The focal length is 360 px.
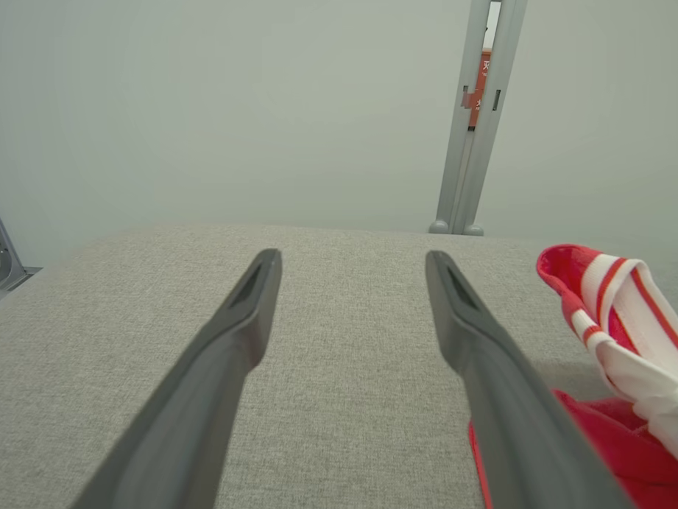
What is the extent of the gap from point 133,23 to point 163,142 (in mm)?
203

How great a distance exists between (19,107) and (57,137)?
8.3 centimetres

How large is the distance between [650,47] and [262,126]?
0.667 metres

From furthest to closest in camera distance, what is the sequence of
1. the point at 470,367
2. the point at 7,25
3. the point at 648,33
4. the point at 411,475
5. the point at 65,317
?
the point at 7,25 > the point at 648,33 > the point at 65,317 > the point at 411,475 > the point at 470,367

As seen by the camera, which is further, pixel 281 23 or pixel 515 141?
pixel 515 141

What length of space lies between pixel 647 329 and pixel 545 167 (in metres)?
0.600

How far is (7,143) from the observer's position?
0.707 metres

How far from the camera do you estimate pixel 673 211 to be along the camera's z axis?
686mm

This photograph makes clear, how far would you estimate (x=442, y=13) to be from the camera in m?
0.559

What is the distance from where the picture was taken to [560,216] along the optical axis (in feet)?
2.334

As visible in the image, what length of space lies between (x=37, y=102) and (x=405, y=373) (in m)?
0.837

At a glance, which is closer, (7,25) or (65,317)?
(65,317)

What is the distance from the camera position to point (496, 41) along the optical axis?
0.568 meters

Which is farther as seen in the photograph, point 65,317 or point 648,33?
point 648,33

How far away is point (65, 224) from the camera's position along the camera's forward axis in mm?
801

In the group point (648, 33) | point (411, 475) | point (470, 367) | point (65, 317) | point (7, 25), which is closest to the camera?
point (470, 367)

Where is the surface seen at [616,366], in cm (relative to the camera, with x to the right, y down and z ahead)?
(11.9, 4.8, 15.1)

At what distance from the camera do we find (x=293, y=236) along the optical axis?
41.6 centimetres

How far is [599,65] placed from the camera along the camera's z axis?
0.567m

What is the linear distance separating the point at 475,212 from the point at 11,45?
92.5 centimetres

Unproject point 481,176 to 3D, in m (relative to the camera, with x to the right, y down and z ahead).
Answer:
(0.276, -0.152, 0.688)

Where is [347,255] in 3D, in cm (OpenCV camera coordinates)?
(1.0, 0.1, 37.8)

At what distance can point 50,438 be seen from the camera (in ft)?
0.672
